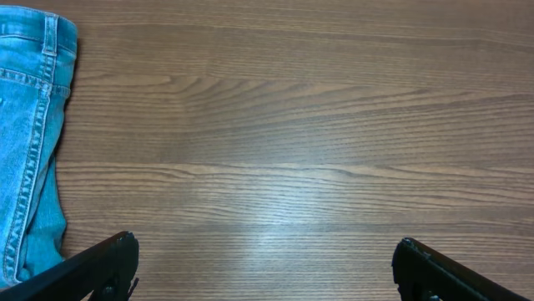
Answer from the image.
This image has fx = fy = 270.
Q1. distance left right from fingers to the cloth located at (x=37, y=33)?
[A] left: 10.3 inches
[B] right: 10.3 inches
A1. [A] left: 10.3 inches

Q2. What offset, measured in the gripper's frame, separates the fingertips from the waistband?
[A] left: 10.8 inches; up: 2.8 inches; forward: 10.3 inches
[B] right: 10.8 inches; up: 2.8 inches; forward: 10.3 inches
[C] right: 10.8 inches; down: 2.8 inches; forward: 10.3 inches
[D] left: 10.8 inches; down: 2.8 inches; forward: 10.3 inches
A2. [A] left: 10.8 inches; up: 2.8 inches; forward: 10.3 inches

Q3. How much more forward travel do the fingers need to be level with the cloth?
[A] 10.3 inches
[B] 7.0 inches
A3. [A] 10.3 inches

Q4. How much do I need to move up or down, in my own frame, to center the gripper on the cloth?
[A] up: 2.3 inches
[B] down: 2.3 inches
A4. [A] up: 2.3 inches

